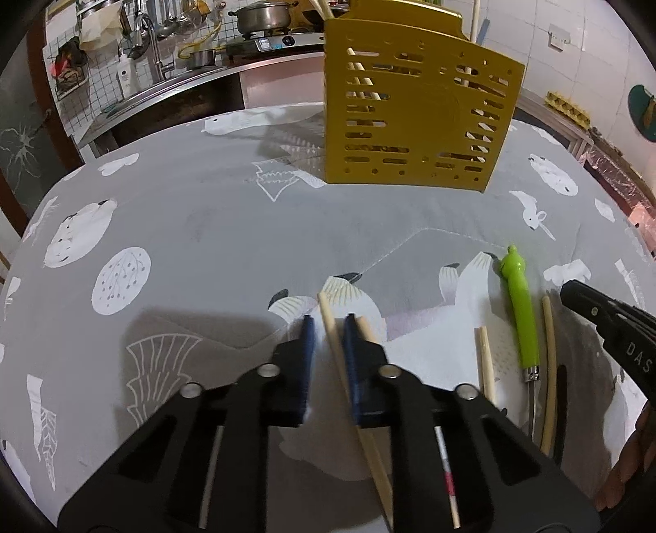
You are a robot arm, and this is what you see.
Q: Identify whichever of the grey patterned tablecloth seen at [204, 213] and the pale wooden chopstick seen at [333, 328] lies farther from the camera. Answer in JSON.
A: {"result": "grey patterned tablecloth"}
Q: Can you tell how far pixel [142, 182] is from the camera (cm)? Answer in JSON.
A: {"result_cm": 20.8}
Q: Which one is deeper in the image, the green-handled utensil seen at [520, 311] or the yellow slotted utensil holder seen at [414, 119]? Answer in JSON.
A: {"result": "yellow slotted utensil holder"}
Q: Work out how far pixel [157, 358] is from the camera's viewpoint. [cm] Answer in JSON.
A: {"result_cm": 10.9}
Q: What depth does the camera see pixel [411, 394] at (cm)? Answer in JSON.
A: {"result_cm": 6.6}
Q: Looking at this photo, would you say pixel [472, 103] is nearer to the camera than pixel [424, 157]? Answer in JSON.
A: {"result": true}
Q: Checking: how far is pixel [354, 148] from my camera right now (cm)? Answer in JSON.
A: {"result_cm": 17.4}
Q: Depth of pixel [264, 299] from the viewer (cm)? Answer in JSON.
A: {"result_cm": 13.4}
